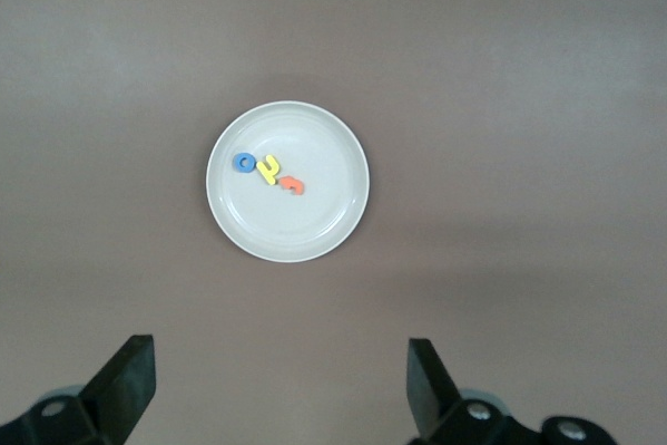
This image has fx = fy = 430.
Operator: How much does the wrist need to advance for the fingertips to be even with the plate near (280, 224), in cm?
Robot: 38.8
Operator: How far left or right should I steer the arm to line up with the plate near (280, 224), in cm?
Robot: left: 2.8
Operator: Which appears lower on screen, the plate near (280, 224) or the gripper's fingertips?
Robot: the gripper's fingertips
